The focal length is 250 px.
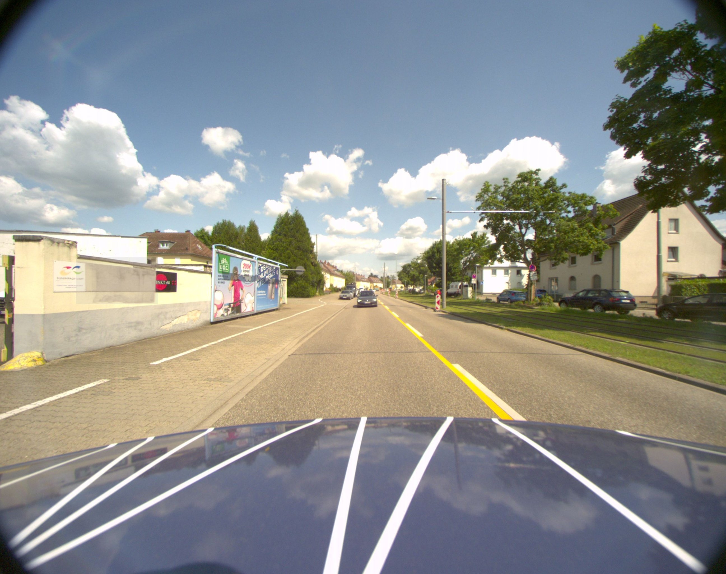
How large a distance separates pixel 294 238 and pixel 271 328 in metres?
30.5

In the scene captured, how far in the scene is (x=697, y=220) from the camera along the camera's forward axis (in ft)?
86.9

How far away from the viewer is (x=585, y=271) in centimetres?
3078

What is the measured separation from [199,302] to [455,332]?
9.44 m

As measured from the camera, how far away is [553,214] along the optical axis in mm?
21154

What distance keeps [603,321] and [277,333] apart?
15.9m

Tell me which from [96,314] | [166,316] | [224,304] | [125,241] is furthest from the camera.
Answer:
[125,241]

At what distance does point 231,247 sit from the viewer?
2067 inches

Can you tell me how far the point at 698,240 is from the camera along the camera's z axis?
2647 cm

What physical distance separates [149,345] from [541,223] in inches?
1115

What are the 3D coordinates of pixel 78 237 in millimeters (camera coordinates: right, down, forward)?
(-15574, -2843, 13858)

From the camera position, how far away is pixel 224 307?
10.6 metres

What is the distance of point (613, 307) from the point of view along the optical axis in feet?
51.8

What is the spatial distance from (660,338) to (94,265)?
653 inches

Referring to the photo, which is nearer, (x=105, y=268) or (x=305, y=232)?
(x=105, y=268)

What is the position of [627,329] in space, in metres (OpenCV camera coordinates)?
(11.06, 1.65, 10.72)

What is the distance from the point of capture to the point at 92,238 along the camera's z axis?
1460 cm

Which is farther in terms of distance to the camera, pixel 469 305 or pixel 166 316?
pixel 469 305

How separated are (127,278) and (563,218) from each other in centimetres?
2969

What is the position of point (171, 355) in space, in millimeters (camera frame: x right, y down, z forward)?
(-4568, 1553, 6026)

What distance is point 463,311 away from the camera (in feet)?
59.1

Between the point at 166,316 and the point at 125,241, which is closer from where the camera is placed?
the point at 166,316

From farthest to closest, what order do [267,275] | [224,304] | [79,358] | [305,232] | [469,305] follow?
[305,232], [469,305], [267,275], [224,304], [79,358]
